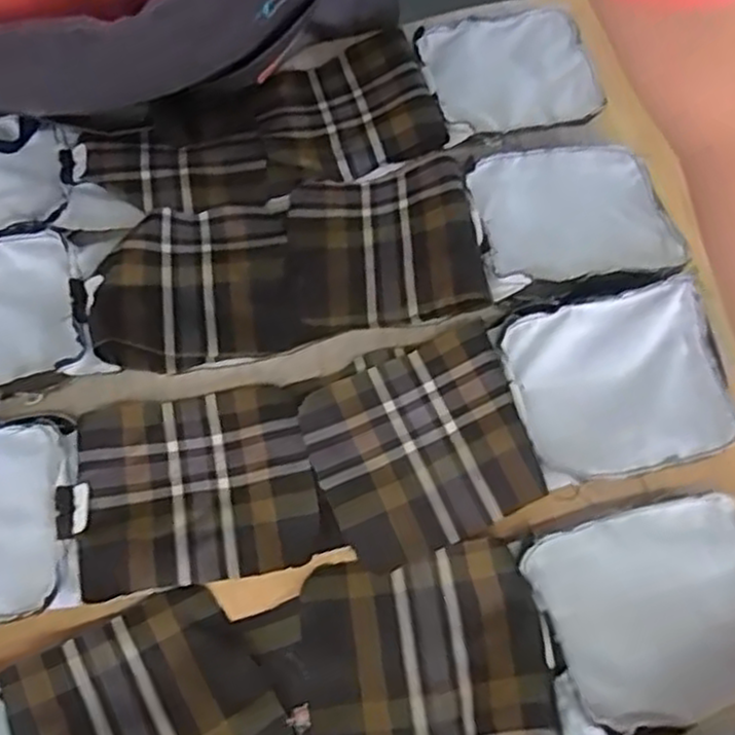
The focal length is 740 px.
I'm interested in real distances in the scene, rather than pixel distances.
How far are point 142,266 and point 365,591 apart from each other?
0.255m

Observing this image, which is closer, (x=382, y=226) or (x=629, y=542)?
(x=629, y=542)

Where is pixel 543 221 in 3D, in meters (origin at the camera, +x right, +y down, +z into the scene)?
(0.118, -0.098, 0.509)

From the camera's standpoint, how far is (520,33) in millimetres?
599

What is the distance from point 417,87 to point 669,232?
0.217 metres

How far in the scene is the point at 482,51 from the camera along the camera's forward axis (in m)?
0.586

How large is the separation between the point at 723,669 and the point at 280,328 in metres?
0.319

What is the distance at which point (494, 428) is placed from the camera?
44.0 cm

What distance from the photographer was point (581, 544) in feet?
1.394

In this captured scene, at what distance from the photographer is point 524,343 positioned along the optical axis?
0.473m

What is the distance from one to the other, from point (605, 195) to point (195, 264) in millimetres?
287

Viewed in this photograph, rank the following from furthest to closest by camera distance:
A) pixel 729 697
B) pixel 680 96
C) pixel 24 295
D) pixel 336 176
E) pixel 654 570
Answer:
1. pixel 336 176
2. pixel 24 295
3. pixel 654 570
4. pixel 729 697
5. pixel 680 96

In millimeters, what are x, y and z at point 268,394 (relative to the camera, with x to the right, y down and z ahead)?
(-63, 17, 468)

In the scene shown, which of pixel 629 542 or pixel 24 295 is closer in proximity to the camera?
pixel 629 542

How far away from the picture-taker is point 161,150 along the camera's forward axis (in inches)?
21.20

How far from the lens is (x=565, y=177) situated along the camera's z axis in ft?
1.734

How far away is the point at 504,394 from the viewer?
0.451 metres

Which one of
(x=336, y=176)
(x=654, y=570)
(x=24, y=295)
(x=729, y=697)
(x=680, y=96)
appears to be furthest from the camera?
(x=336, y=176)

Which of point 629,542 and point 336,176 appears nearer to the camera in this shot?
point 629,542

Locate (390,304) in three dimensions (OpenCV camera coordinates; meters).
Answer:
(0.015, -0.042, 0.498)

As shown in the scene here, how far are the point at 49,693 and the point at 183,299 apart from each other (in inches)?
9.77

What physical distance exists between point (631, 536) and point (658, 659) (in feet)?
0.216

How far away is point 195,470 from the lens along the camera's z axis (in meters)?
0.448
